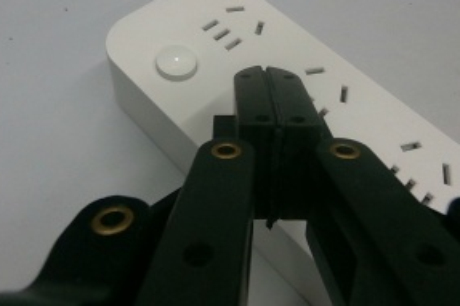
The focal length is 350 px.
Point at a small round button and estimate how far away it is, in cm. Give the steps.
Pixel: (175, 58)
Edges: (156, 63), (196, 63)
Size in pixels = 196 - 156 = 40 px
Real size ~ 1.4 cm
Depth = focal length * real size / size in pixels = 350 * 1.4 / 40 = 12.2 cm
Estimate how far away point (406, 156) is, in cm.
11.6
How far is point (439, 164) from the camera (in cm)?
11.6
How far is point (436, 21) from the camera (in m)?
0.20
